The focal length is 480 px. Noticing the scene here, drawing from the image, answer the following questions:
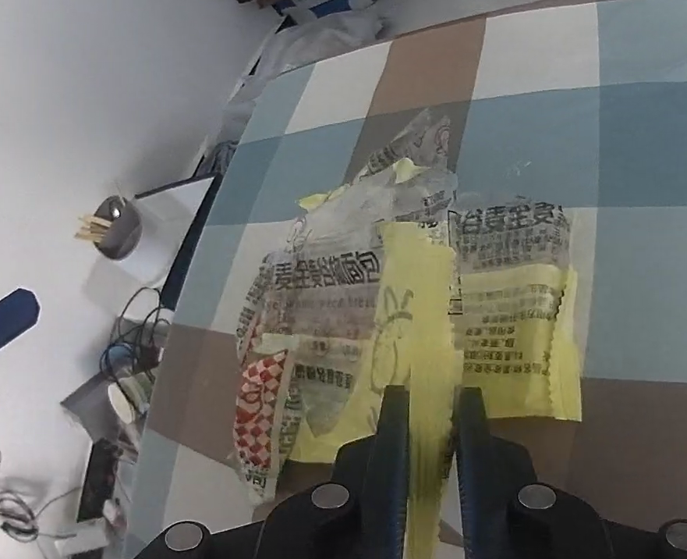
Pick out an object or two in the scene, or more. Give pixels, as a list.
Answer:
- yellow wrapper (411, 313)

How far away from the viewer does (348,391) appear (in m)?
0.16

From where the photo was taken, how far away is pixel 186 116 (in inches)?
43.19

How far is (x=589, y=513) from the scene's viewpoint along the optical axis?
0.07 metres

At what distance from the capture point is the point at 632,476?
0.384ft

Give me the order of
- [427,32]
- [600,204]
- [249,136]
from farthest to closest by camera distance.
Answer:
[249,136], [427,32], [600,204]

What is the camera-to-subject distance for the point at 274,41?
3.668ft

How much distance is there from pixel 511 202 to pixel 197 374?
180 mm

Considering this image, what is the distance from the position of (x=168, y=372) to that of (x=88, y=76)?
915 millimetres

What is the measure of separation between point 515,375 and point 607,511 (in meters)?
0.05

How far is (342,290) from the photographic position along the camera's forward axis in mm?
164

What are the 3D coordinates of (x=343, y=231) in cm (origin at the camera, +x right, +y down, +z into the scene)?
(0.0, -1.7, 16.8)

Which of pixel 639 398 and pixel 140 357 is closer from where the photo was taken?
pixel 639 398

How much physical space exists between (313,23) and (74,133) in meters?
0.61

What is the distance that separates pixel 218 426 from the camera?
0.23 metres

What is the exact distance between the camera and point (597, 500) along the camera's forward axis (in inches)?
4.74

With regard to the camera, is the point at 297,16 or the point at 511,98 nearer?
the point at 511,98

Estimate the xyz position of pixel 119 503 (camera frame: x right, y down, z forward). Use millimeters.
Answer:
(-497, 464, 868)
